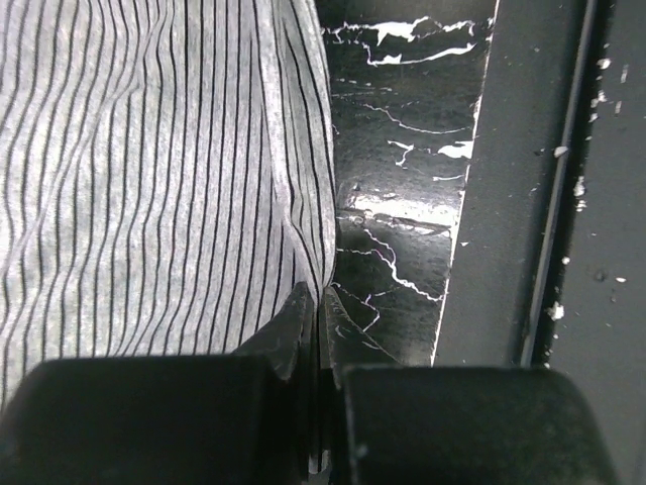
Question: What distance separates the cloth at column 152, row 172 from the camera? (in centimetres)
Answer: 16.2 centimeters.

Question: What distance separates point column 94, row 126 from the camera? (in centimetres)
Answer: 16.0 centimeters.

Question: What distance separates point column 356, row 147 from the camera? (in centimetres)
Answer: 16.5 centimeters.

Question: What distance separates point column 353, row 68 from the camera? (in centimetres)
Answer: 16.5 centimeters.

